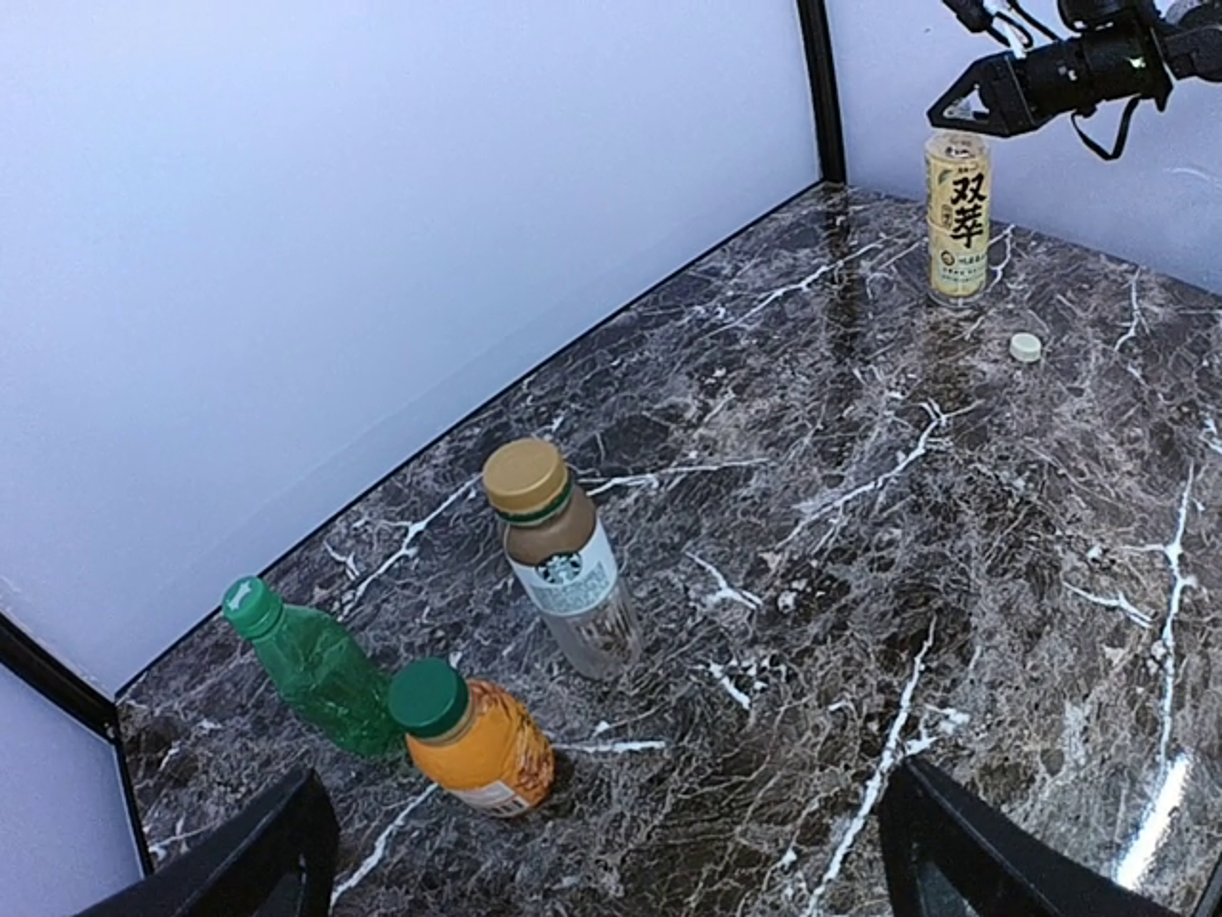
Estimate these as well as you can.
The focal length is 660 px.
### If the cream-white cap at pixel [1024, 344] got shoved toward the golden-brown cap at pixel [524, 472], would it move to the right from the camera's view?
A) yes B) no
B

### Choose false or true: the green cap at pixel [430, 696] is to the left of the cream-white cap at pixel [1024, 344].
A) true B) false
A

